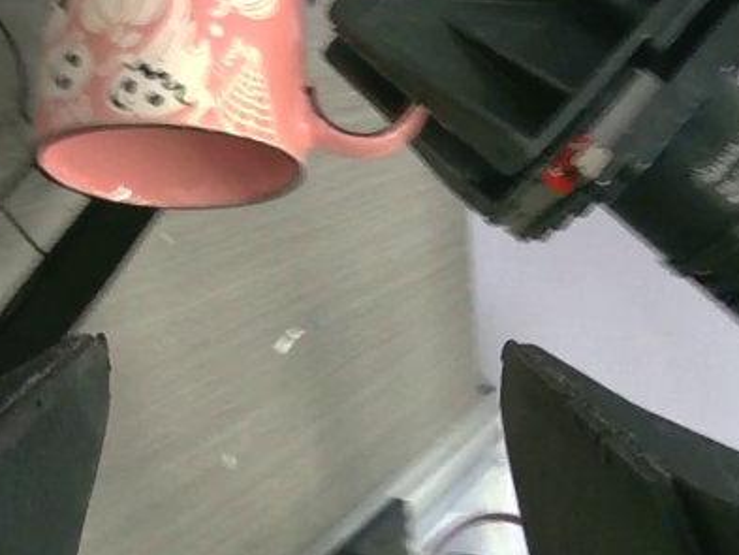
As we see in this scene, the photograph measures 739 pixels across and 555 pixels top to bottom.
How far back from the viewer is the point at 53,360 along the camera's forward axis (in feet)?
0.409

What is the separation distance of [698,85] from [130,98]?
0.527ft

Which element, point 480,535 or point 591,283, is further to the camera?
point 480,535

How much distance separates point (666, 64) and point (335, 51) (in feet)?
0.340

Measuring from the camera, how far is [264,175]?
0.276 m

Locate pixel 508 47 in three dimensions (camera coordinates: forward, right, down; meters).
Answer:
(0.250, 0.042, -0.070)

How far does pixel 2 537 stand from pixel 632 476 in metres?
0.074

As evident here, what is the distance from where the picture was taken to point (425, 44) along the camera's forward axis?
24.9cm

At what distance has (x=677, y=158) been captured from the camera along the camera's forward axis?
24.7 cm

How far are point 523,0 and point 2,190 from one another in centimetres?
21.9

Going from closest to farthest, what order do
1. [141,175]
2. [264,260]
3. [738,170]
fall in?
[738,170]
[141,175]
[264,260]

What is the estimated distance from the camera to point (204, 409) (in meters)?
0.471

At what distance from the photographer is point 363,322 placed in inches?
24.20

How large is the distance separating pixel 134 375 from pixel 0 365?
13.2 cm

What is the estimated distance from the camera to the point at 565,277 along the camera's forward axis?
0.762 m

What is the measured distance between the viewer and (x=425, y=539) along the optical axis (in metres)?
0.720

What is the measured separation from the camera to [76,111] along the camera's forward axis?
0.222m

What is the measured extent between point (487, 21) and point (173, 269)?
252 mm

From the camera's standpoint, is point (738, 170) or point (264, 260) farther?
point (264, 260)

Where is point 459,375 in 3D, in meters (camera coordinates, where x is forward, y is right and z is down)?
(0.767, 0.082, 0.091)

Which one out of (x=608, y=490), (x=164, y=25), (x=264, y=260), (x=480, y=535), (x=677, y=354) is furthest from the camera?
(x=480, y=535)

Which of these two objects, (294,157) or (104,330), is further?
(104,330)

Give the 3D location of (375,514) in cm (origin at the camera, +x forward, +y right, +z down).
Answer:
(63.9, 0.3, 18.5)
